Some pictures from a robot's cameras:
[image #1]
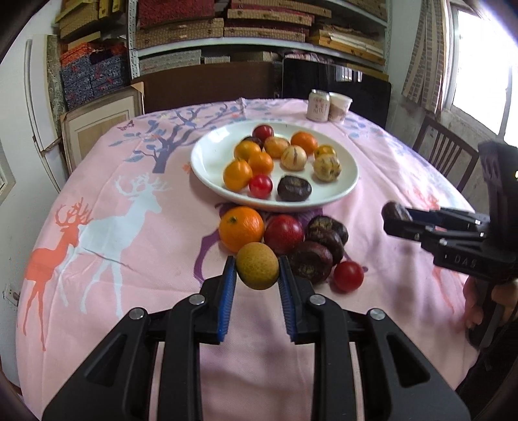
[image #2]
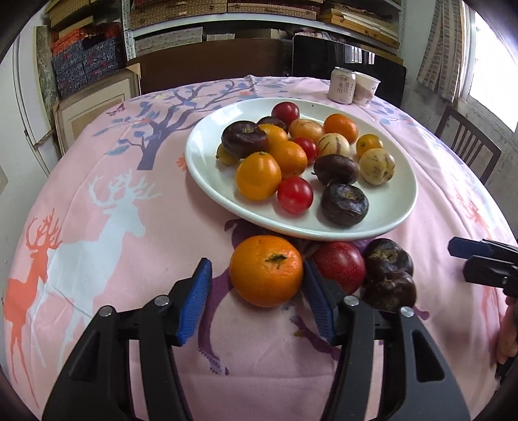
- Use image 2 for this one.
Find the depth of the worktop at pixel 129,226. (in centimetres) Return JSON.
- {"value_cm": 15.3}
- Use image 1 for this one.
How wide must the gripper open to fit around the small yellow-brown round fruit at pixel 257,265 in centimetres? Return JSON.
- {"value_cm": 2.6}
